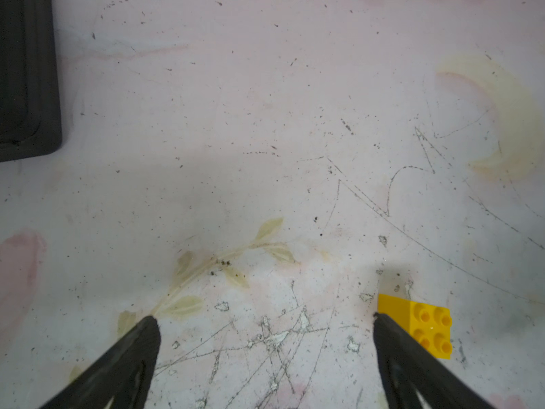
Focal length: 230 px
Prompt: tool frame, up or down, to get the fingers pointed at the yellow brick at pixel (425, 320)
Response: Down.

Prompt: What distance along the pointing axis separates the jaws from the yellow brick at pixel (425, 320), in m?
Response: Around 0.046 m.

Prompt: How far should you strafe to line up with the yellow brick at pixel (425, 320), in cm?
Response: Right by 11.2 cm.

